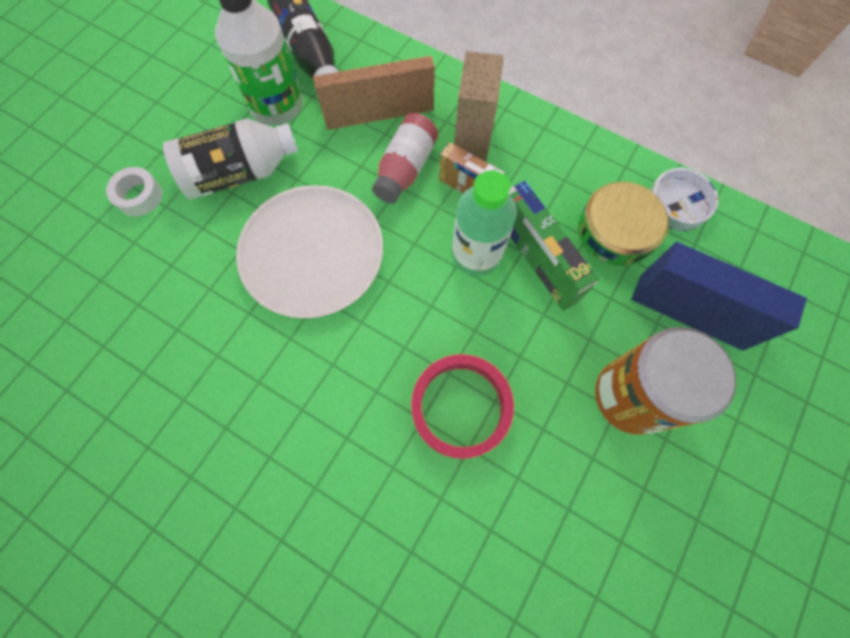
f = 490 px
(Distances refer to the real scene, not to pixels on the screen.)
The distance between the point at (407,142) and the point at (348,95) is 3 in.
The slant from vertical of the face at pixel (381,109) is 0°.
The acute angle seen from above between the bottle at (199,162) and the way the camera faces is 70°.
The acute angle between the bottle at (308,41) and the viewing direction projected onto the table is 26°.
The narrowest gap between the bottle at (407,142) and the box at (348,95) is 1 in.
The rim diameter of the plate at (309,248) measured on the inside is 6 in.
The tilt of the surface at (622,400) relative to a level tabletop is 90°.
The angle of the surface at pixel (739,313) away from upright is 0°.
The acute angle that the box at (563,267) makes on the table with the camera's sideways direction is 60°.
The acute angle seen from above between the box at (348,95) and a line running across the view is 13°.
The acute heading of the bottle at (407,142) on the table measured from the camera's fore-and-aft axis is 24°.
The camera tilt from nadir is 18°.
